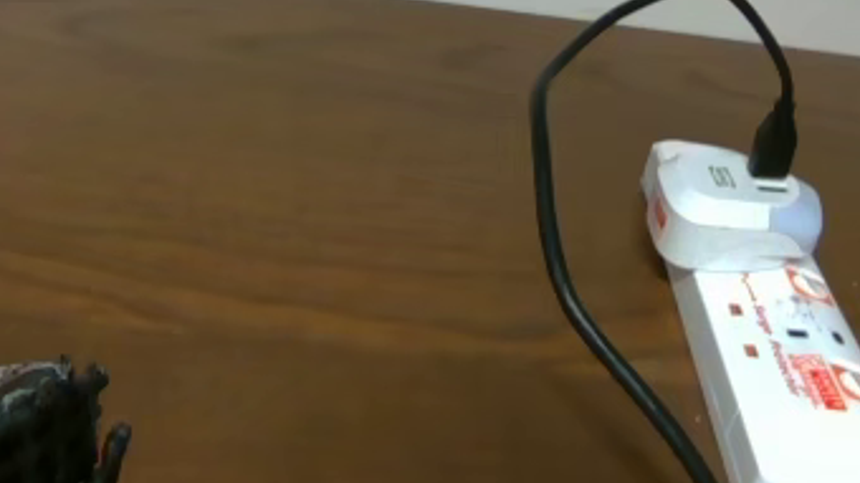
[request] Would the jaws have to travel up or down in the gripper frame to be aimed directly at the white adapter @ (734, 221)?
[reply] down
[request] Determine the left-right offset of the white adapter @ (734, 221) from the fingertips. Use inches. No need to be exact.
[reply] 4 right
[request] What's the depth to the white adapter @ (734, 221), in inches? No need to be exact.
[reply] 13
